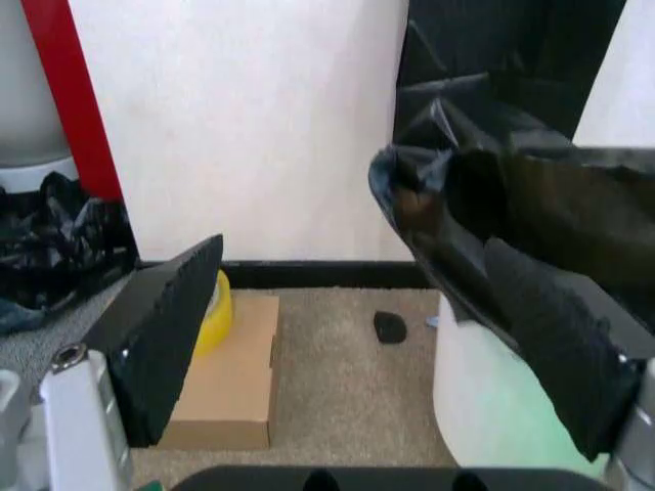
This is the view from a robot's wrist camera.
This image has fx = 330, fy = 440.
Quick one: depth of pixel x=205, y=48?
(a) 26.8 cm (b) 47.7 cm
b
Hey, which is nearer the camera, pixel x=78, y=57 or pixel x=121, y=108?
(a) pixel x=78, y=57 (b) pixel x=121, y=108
b
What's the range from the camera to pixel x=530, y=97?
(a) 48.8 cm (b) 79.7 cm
a
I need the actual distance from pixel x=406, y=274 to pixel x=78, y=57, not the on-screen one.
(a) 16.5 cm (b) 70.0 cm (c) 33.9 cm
b
